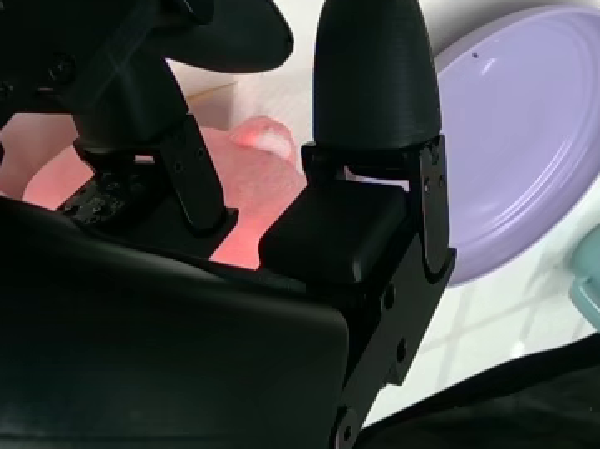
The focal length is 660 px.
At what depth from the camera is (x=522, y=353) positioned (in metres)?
0.622

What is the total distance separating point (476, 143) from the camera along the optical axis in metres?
0.374

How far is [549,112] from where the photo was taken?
38.3cm

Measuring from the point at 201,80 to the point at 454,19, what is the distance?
130mm

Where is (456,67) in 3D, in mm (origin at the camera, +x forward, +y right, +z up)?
(322, 79, 80)

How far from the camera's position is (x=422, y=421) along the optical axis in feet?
2.994

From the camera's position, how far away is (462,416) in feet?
3.028

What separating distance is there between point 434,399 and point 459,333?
43.2cm

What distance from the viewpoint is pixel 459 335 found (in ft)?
1.753

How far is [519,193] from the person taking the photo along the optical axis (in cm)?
42.7

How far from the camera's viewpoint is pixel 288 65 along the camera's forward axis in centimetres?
29.0

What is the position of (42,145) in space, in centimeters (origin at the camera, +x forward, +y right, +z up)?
(26.0, -9.9, 3.1)

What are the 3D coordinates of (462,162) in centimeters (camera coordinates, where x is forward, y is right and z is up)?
(37.9, 9.6, 3.7)

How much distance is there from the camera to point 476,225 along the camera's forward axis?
42.5 centimetres
